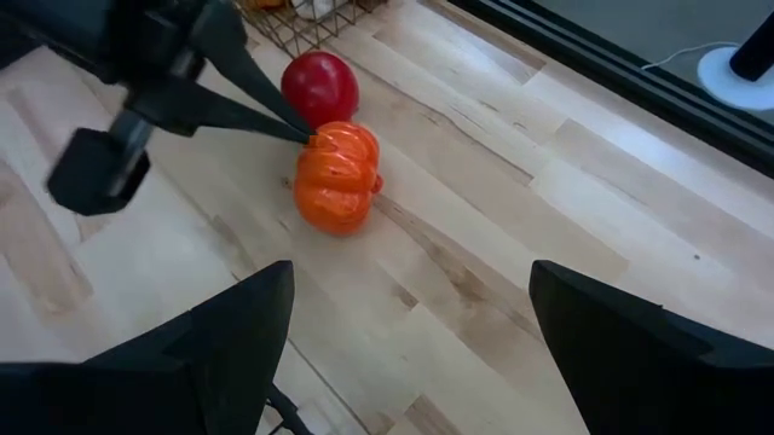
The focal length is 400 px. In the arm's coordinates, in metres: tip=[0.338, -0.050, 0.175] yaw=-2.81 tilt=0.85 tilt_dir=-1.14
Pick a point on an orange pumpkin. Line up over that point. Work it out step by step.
Orange pumpkin: at (336, 177)
Where the gripper would land: (430, 365)
Gap right in the picture ≈ -0.058 m
Gap up in the picture ≈ 0.114 m
Picture right, in the arm's axes = (cos(yaw), sin(yaw)) = (cos(-2.81), sin(-2.81)) = (-0.946, -0.326)
Picture up, in the arm's axes = (-sin(yaw), cos(yaw)) = (0.326, -0.946)
Move = gap right · picture right + gap up · picture up = -0.058 · (-0.946, -0.326) + 0.114 · (0.326, -0.946) = (0.092, -0.089) m
Goal = tip + move = (0.338, -0.050) + (0.092, -0.089) = (0.430, -0.139) m
Distance to move = √(0.092² + (-0.089)²) = 0.128 m
Lined up before moving (within 0.02 m)? 0.128 ≥ 0.02, so no
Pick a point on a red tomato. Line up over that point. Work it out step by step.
Red tomato: at (321, 85)
Where the gripper would land: (430, 365)
Gap right in the picture ≈ -0.080 m
Gap up in the picture ≈ 0.211 m
Picture right, in the arm's axes = (cos(yaw), sin(yaw)) = (cos(-2.81), sin(-2.81)) = (-0.946, -0.326)
Picture up, in the arm's axes = (-sin(yaw), cos(yaw)) = (0.326, -0.946)
Move = gap right · picture right + gap up · picture up = -0.080 · (-0.946, -0.326) + 0.211 · (0.326, -0.946) = (0.144, -0.174) m
Goal = tip + move = (0.338, -0.050) + (0.144, -0.174) = (0.482, -0.224) m
Distance to move = √(0.144² + (-0.174)²) = 0.226 m
Lined up before moving (within 0.02 m)? 0.226 ≥ 0.02, so no
